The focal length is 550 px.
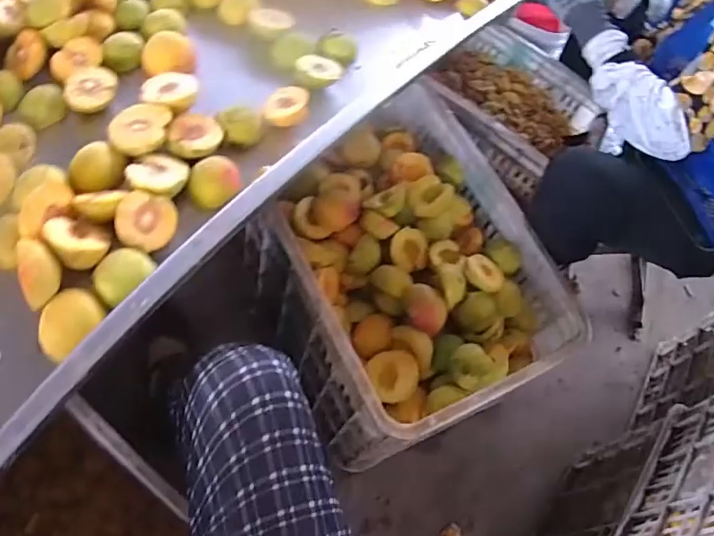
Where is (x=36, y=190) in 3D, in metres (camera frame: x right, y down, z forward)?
(-0.304, -0.084, 0.459)

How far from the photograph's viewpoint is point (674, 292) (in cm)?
120.5

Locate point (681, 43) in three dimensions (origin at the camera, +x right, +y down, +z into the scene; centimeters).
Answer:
(53.9, -39.2, 74.4)

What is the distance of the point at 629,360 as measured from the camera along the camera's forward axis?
1.078 metres

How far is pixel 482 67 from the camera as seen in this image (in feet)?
3.670

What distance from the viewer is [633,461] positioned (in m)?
0.736

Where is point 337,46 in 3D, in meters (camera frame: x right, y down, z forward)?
(-0.023, -0.299, 0.692)

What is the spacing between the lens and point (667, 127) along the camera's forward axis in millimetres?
693

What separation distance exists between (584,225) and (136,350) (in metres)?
0.701

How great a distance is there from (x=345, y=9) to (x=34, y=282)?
2.322 feet

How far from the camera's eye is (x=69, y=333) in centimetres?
44.1

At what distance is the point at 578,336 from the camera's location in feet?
2.389

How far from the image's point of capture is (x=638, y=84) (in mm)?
718

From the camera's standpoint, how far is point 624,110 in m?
0.753
